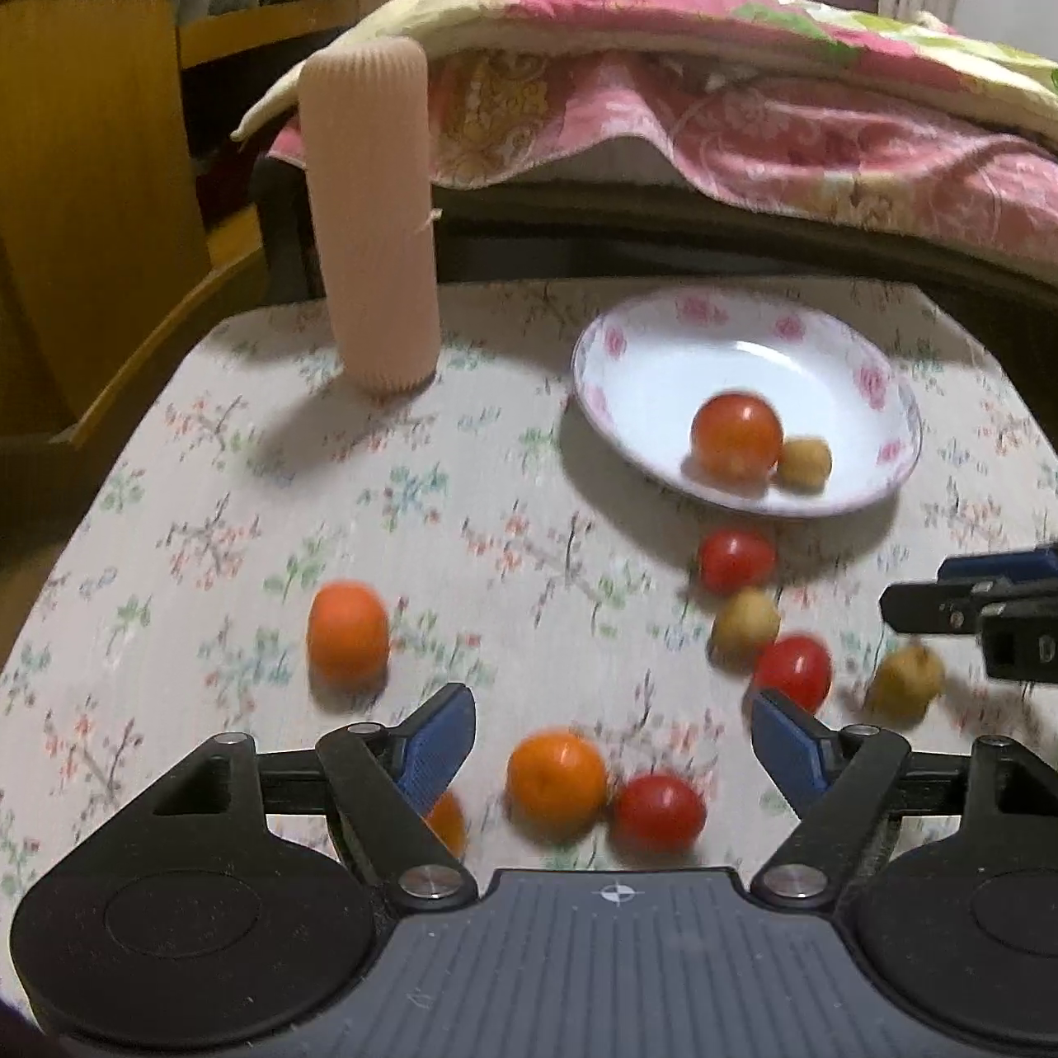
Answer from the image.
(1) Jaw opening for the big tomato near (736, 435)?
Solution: roughly 0.042 meters
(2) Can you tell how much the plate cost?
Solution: No, I can't tell its price.
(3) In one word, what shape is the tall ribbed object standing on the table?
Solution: Cylinder
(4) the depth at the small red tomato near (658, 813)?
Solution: roughly 0.177 meters
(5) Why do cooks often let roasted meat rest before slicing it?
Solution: So it keeps more of its juices
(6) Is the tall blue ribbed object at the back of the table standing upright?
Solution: It is standing upright, but it is peach-pink rather than blue.
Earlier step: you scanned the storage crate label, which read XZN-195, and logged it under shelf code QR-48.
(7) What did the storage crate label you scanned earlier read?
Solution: The storage crate label read XZN-195.
